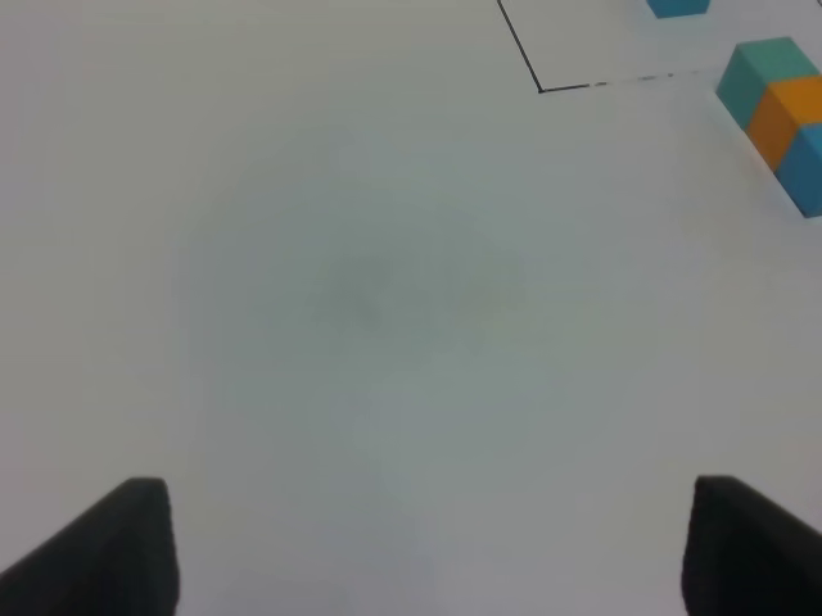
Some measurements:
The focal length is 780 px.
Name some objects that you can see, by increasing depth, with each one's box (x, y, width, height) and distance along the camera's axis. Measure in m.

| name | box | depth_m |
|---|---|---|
| orange cube | [748, 76, 74, 96] | 0.488 |
| teal cube | [717, 37, 102, 93] | 0.509 |

